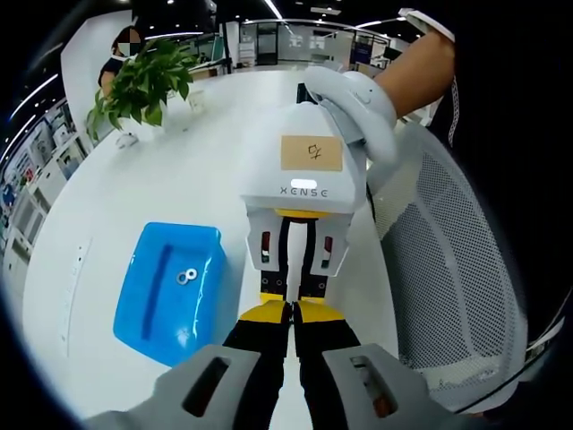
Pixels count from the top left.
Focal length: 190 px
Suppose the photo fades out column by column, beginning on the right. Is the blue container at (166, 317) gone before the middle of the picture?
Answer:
No.
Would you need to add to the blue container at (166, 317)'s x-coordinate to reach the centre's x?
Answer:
Yes.
